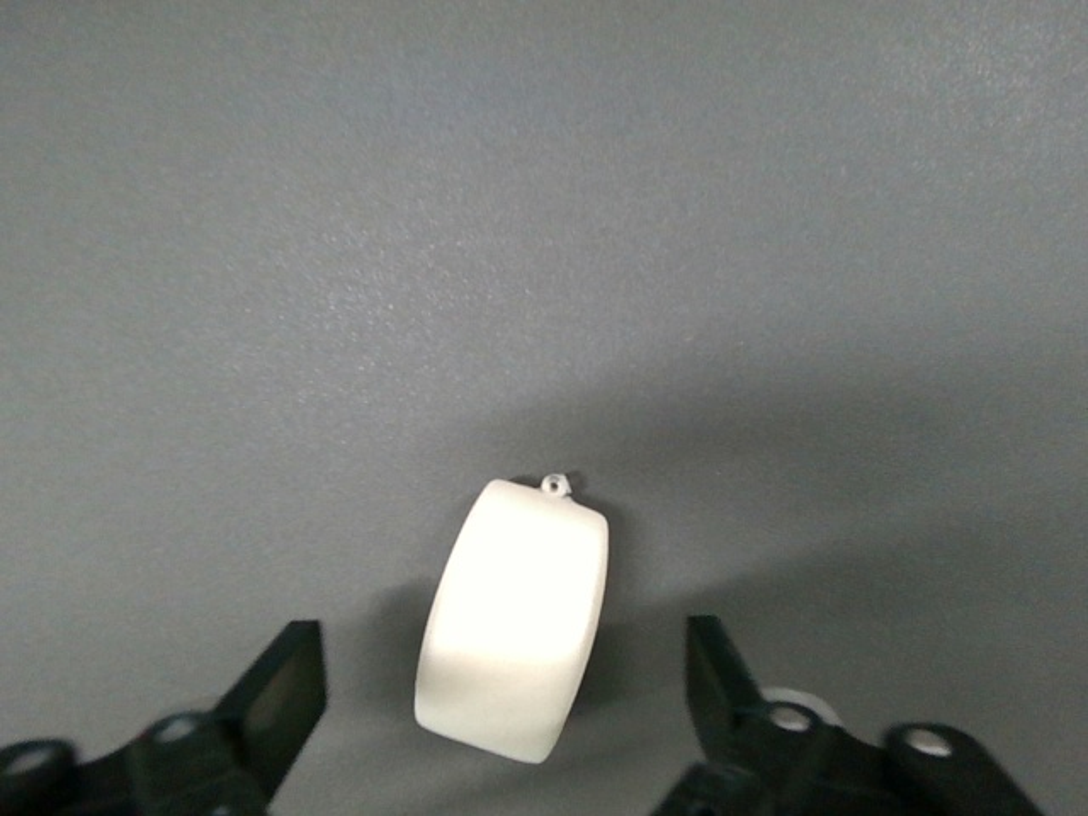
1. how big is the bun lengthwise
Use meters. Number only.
0.068
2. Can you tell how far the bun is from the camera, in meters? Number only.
0.148
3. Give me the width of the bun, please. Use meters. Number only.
0.038
